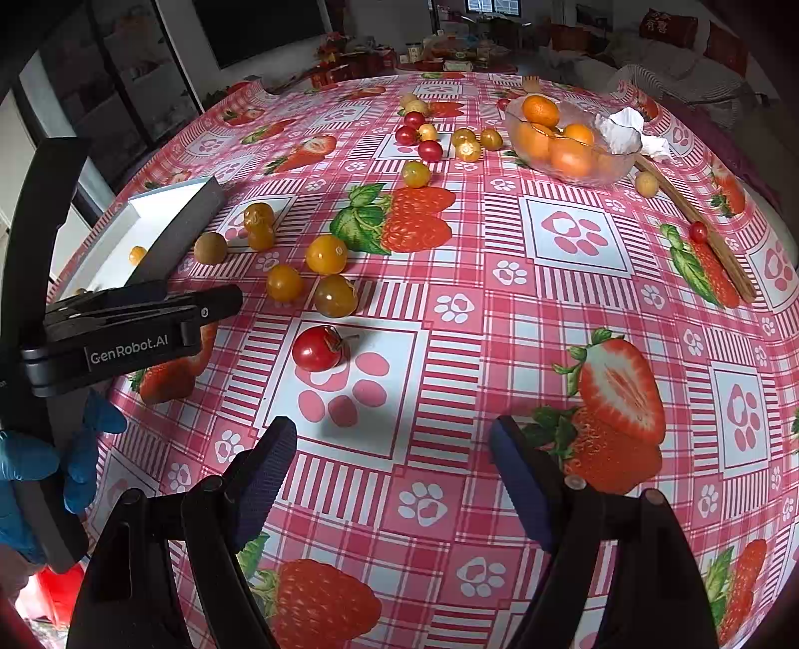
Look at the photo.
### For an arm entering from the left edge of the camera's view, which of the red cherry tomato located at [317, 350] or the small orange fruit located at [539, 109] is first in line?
the red cherry tomato

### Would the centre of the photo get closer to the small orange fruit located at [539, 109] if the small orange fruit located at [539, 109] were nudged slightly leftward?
yes

